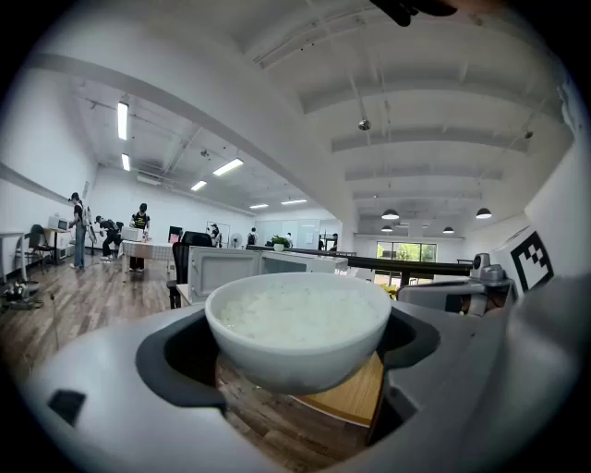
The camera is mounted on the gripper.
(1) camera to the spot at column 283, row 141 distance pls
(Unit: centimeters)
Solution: 186.0 cm
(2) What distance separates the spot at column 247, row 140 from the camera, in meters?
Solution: 1.370 m
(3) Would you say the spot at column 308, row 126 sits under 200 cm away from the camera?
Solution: nope
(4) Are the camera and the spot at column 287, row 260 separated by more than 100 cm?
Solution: nope
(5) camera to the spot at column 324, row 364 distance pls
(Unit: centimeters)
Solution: 4.6 cm
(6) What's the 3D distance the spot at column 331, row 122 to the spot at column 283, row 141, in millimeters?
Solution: 1526 mm
